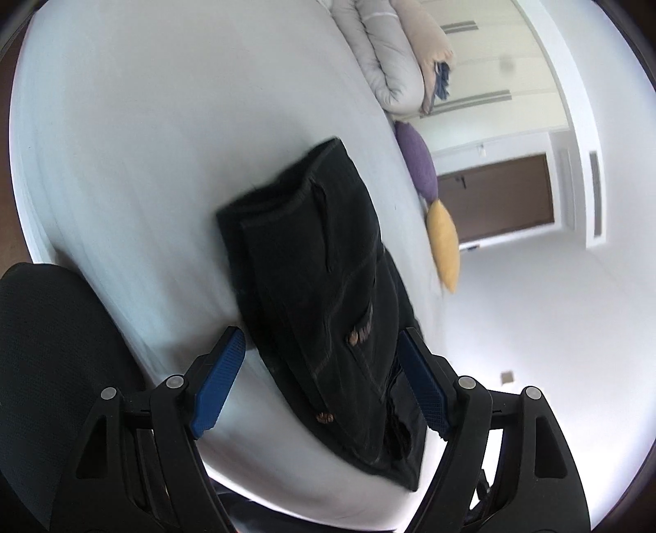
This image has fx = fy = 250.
Q: I need to know if pixel <420, 90> is closer than 170 centimeters to the camera. (yes/no)
A: Yes
Q: Estimate depth: pixel <258, 342>.
A: It's 15.1 centimeters away.
Q: distance pixel <472, 181> and pixel <452, 409>
A: It's about 323.8 centimeters.
Q: Compared with pixel <413, 212>, is pixel <452, 409> closer to the camera? (yes/no)
A: Yes
Q: distance camera pixel <472, 181>
A: About 256.4 centimeters from the camera.
Q: How far away does pixel <534, 238> sit from the point where this was shot?
A: Its depth is about 247.4 centimeters.
